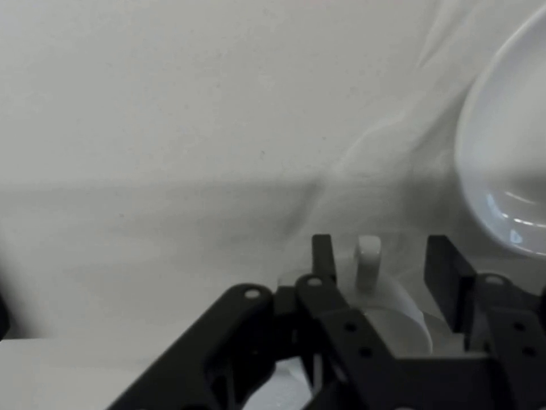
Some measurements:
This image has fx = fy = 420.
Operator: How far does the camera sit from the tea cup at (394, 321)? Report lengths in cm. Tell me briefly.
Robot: The tea cup at (394, 321) sits about 15.9 centimetres away.
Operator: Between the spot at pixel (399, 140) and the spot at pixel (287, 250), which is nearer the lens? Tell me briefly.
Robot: The spot at pixel (399, 140), it seems.
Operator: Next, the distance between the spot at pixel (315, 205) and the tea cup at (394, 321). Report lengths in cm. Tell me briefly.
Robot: They're about 6.5 centimetres apart.
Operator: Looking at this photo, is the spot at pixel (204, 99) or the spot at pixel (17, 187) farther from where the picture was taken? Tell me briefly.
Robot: That would be the spot at pixel (17, 187).
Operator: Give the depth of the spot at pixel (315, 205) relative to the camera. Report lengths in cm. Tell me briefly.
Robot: That's 19.7 centimetres.
